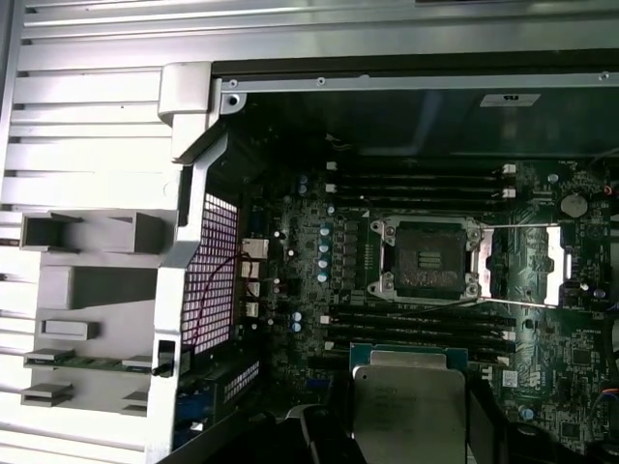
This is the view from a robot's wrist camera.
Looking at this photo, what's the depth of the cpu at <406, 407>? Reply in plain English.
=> The depth of the cpu at <406, 407> is 5.3 inches.
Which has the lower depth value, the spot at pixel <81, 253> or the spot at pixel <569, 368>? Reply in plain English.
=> Comparing the spot at pixel <81, 253> and the spot at pixel <569, 368>, the smaller distance from the camera belongs to the spot at pixel <569, 368>.
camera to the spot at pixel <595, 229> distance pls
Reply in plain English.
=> From the lens, the spot at pixel <595, 229> is about 11.6 inches away.
